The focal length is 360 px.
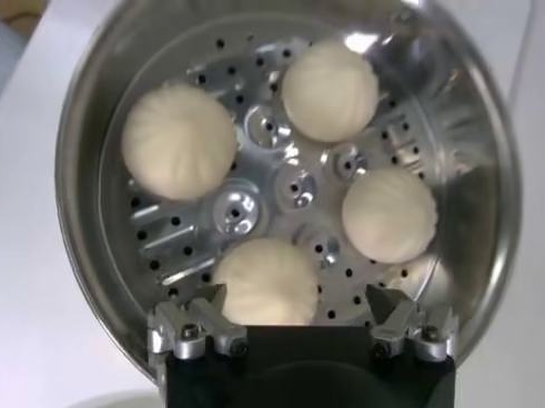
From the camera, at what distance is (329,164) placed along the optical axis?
0.944 ft

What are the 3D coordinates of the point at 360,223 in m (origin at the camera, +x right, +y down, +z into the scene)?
(0.065, 0.014, 0.267)

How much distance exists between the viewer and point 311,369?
0.437 ft

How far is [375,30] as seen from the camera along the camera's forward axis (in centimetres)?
28.0

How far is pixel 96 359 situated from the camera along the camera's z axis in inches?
14.46

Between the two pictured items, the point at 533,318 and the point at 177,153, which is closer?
the point at 177,153

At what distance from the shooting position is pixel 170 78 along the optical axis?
10.73 inches

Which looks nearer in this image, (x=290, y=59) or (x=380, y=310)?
(x=380, y=310)

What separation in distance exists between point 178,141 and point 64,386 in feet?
0.975

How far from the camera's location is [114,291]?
0.788 ft

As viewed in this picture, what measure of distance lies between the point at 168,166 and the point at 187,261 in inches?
3.27

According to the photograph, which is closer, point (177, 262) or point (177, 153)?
point (177, 153)

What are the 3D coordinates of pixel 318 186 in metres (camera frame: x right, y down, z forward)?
(0.036, -0.013, 0.285)

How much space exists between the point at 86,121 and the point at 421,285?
27.4 centimetres

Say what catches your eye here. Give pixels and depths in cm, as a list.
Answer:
- baozi (265, 283): 25.2 cm

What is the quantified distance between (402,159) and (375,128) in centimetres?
3.4

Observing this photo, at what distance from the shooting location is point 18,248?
1.185ft

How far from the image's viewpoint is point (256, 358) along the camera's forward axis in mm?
140
